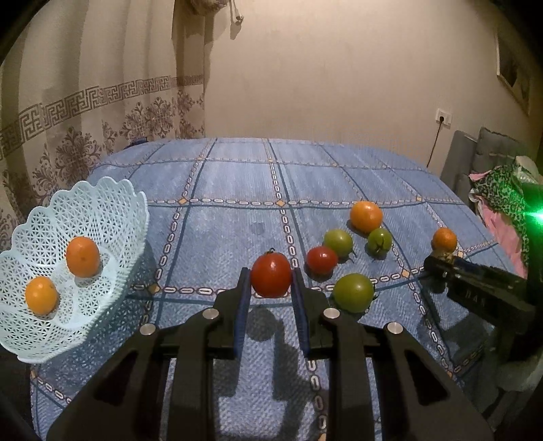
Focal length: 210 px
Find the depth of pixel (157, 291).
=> 15.5 cm.
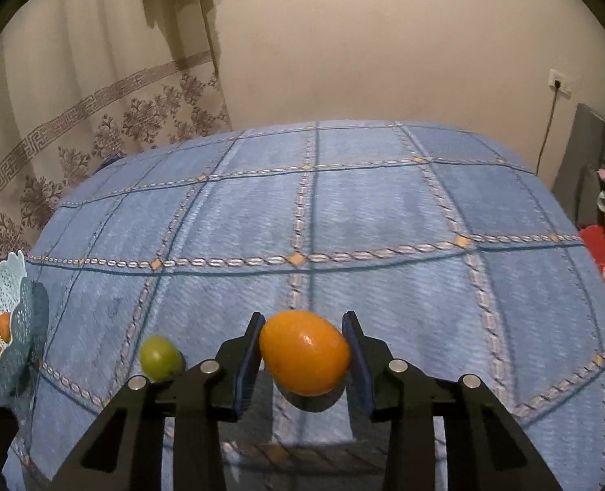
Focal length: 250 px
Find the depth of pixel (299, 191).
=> 23.6 cm.
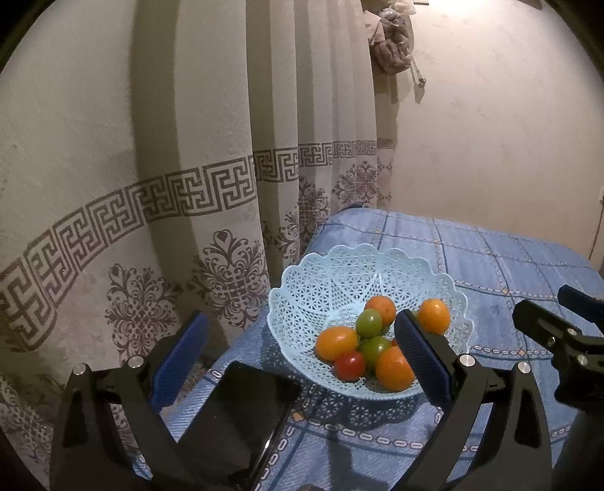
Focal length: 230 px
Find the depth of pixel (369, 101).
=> 63.2 cm.
